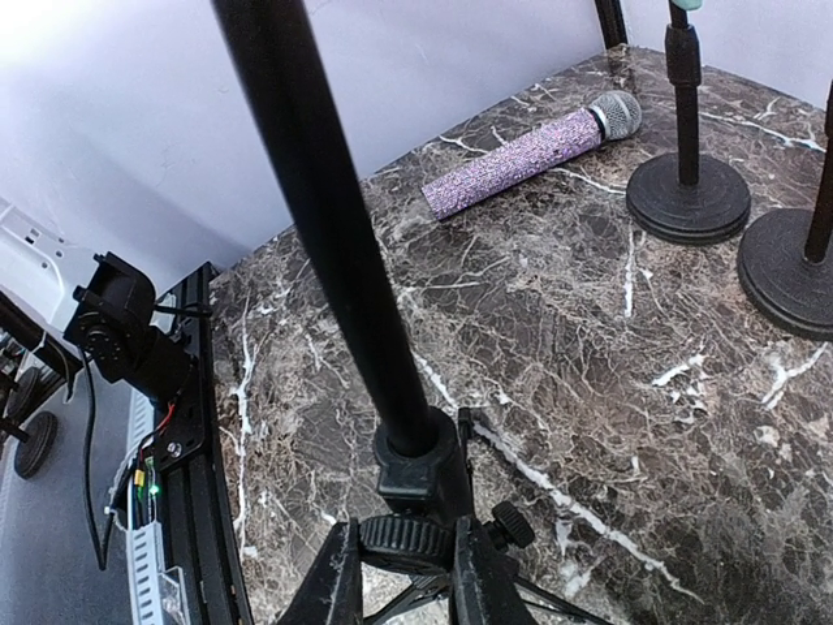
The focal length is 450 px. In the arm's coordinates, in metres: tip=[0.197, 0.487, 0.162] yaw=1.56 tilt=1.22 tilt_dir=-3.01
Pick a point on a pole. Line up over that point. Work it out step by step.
Pole: pixel (267, 33)
Where the gripper would land: (405, 540)
Offset right in the image ≈ 0.022 m (measured parallel to the ground, though from here the point appears left of the landing spot)
Offset up in the image ≈ 0.026 m
Image right, in the arm's axes = (cos(yaw), sin(yaw)) = (cos(1.56), sin(1.56)) = (0.011, 1.000)
Image up, in the arm's axes = (-sin(yaw), cos(yaw)) = (-1.000, 0.011)
Move = offset right × image right + offset up × image up = 0.022 × (0.011, 1.000) + 0.026 × (-1.000, 0.011) = (-0.026, 0.022) m
Target = tip + move = (0.197, 0.487) + (-0.026, 0.022) = (0.171, 0.509) m
Distance to move = √((-0.026)² + 0.022²) = 0.034 m
Lined up before moving (within 0.02 m)? 0.034 ≥ 0.02, so no
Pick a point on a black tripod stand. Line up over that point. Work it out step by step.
Black tripod stand: pixel (432, 541)
Where the gripper would land: (405, 540)
Offset right in the image ≈ 0.010 m
Offset up in the image ≈ -0.004 m
Image right, in the arm's axes = (cos(yaw), sin(yaw)) = (cos(1.56), sin(1.56)) = (0.011, 1.000)
Image up, in the arm's axes = (-sin(yaw), cos(yaw)) = (-1.000, 0.011)
Move = offset right × image right + offset up × image up = 0.010 × (0.011, 1.000) + (-0.004) × (-1.000, 0.011) = (0.004, 0.010) m
Target = tip + move = (0.197, 0.487) + (0.004, 0.010) = (0.201, 0.497) m
Distance to move = √(0.004² + 0.010²) = 0.011 m
Lined up before moving (within 0.02 m)? 0.011 < 0.02, so yes
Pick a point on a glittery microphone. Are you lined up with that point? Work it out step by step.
Glittery microphone: pixel (614, 113)
Where the gripper would land: (405, 540)
Offset right in the image ≈ 0.173 m
Offset up in the image ≈ 0.363 m
Image right, in the arm's axes = (cos(yaw), sin(yaw)) = (cos(1.56), sin(1.56)) = (0.011, 1.000)
Image up, in the arm's axes = (-sin(yaw), cos(yaw)) = (-1.000, 0.011)
Move = offset right × image right + offset up × image up = 0.173 × (0.011, 1.000) + 0.363 × (-1.000, 0.011) = (-0.361, 0.177) m
Target = tip + move = (0.197, 0.487) + (-0.361, 0.177) = (-0.164, 0.664) m
Distance to move = √((-0.361)² + 0.177²) = 0.402 m
Lined up (within 0.02 m)? 0.402 ≥ 0.02, so no
